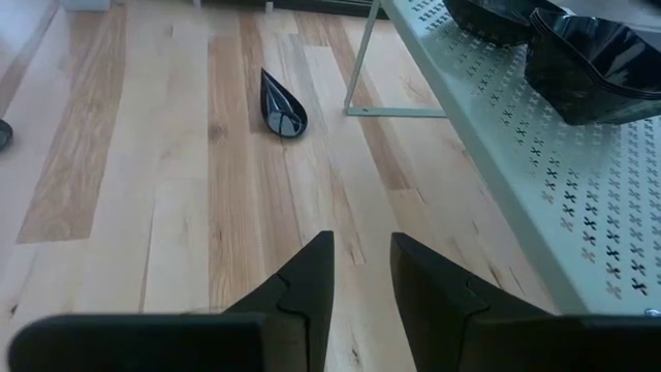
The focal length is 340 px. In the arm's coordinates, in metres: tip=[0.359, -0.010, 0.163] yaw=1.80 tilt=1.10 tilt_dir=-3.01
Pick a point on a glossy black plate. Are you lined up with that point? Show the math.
Glossy black plate: at (492, 19)
Where the gripper would land, going straight down: below the picture
Gap right in the picture: about 0.110 m
Gap up in the picture: about 0.207 m
Picture right, in the arm's axes = (cos(yaw), sin(yaw)) = (cos(1.80), sin(1.80)) = (-0.227, 0.974)
Picture up, in the arm's axes = (-sin(yaw), cos(yaw)) = (-0.974, -0.227)
Move = gap right * picture right + gap up * picture up = 0.110 * (-0.227, 0.974) + 0.207 * (-0.974, -0.227) = (-0.227, 0.060) m
Target = tip + move = (0.359, -0.010) + (-0.227, 0.060) = (0.132, 0.050) m
Length of the move = sqrt((-0.227)^2 + 0.060^2) = 0.235 m
Lined up (within 0.02 m)? 0.235 >= 0.02, so no
